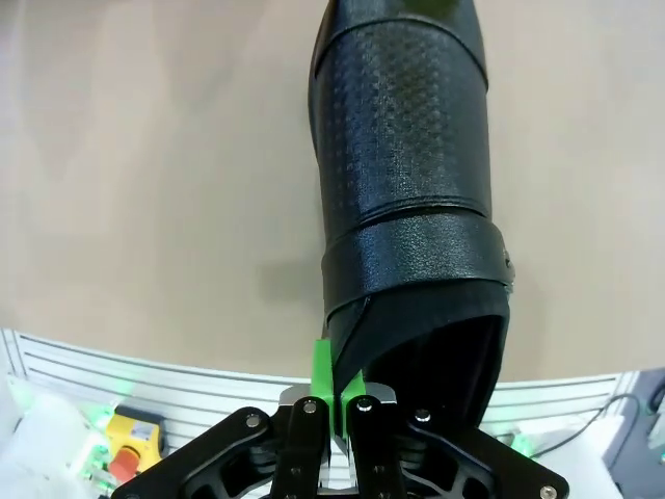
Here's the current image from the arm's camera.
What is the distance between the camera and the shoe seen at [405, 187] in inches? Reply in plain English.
Roughly 5 inches.

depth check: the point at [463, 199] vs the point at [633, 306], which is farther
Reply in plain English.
The point at [633, 306] sits farther back.

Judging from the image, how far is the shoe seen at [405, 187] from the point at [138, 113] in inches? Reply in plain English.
Close to 8 inches.

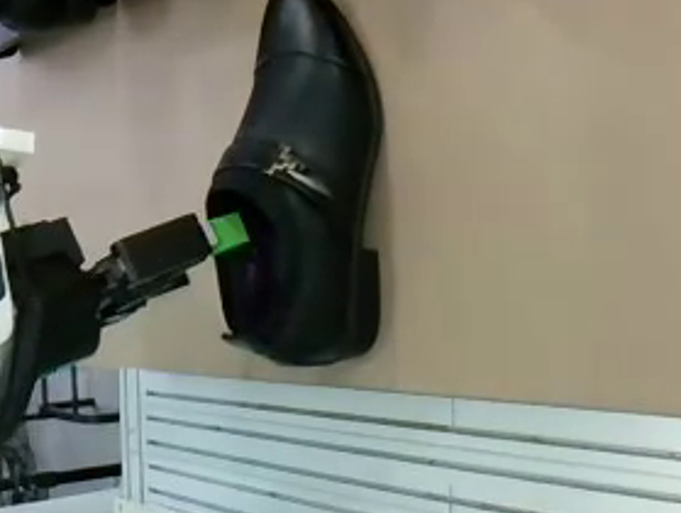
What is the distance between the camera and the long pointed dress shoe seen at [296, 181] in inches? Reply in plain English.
Roughly 22 inches.

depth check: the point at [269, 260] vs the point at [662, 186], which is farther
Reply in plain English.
The point at [269, 260] sits farther back.

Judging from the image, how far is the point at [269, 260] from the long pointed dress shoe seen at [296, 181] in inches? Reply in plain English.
Close to 2 inches.

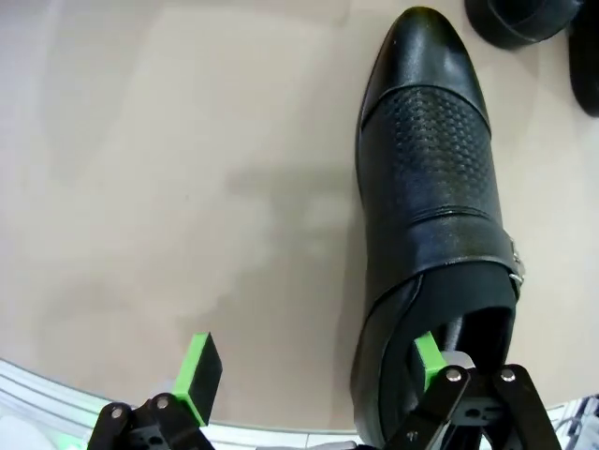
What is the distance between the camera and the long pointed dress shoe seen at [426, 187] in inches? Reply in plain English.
Roughly 6 inches.

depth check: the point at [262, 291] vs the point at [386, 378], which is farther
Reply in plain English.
The point at [262, 291] sits farther back.

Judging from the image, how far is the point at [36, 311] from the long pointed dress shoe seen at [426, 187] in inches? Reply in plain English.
Close to 10 inches.

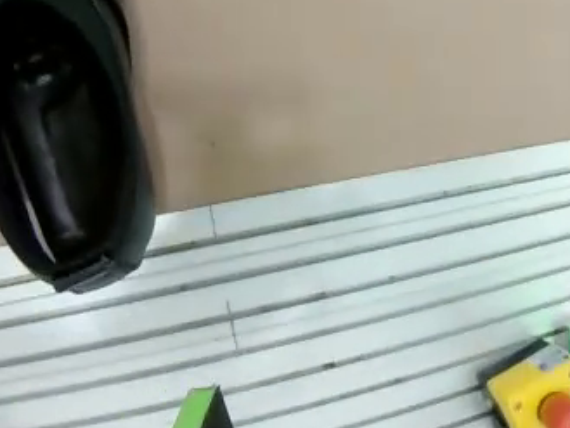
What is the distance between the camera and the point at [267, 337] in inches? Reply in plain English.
Roughly 19 inches.

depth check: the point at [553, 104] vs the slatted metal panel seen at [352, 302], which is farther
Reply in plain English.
The slatted metal panel seen at [352, 302] sits farther back.

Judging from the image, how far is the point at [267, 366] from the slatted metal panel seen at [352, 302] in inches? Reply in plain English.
Close to 3 inches.

